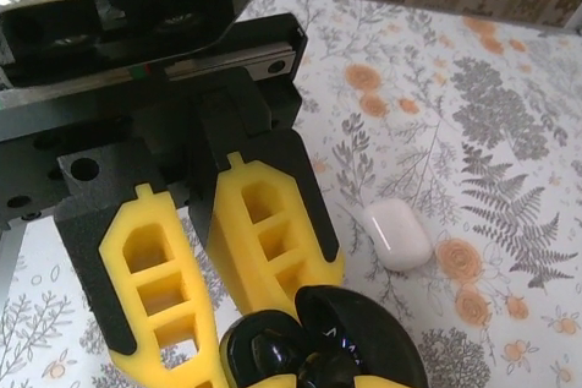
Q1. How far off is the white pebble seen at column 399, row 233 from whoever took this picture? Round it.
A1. 37 centimetres

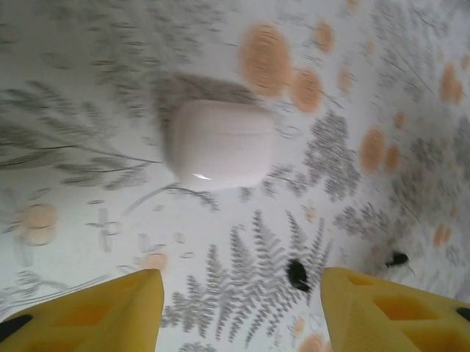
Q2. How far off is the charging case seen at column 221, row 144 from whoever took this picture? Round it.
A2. 14 centimetres

